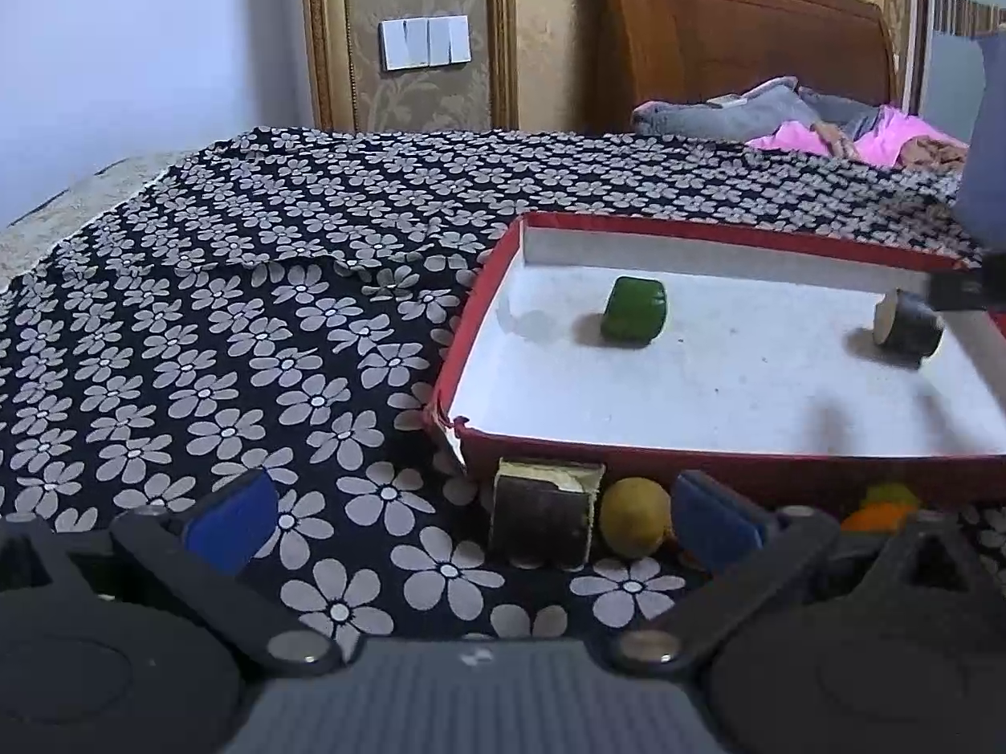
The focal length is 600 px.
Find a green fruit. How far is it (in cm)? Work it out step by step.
Position in the image: (634, 310)
Opposite edges: (630, 347), (638, 278)
Span in pixels = √((638 - 630)² + (347 - 278)²) = 69 px
True span ≈ 3.5 cm
Depth = focal length · true span / span in pixels = 600 · 3.5 / 69 = 30.4 cm
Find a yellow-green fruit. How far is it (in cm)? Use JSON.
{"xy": [634, 516], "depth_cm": 18.9}
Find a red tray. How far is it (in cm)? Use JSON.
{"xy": [774, 469], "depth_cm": 18.9}
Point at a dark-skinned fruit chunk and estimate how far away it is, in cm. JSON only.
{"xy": [910, 323], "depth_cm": 26.5}
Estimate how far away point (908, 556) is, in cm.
6.8
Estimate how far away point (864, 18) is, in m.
1.731
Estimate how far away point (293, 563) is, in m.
0.185
